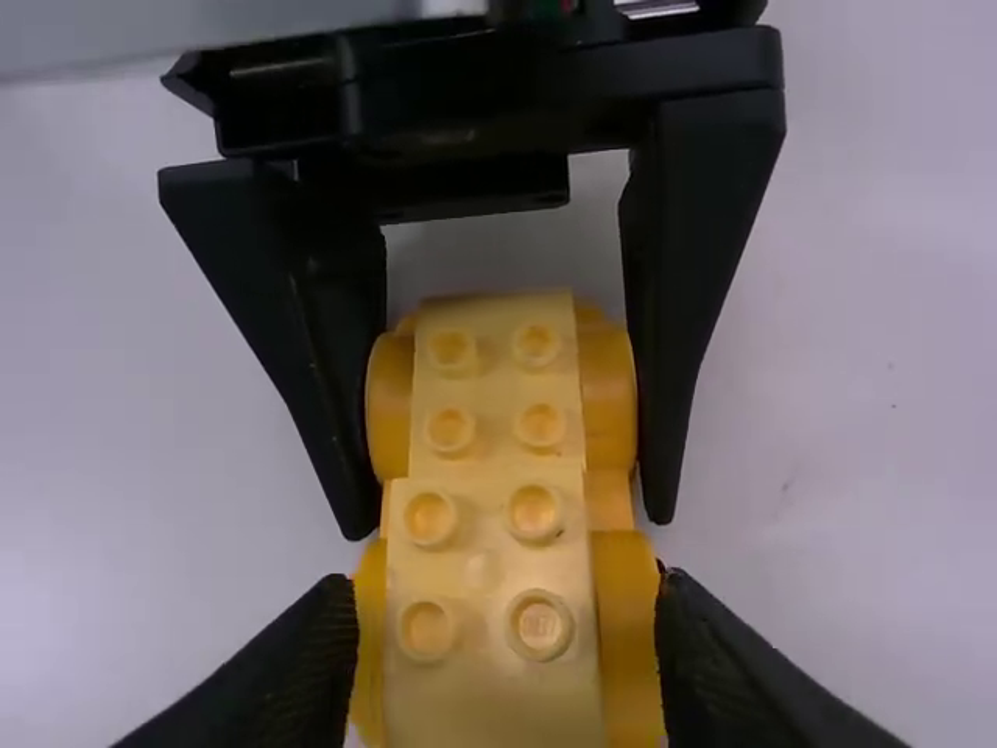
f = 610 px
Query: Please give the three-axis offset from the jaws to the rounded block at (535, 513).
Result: right 0.5 cm, up 1.0 cm and forward 1.0 cm
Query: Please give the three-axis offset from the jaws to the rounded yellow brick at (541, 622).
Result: right 0.6 cm, down 0.1 cm and back 0.3 cm
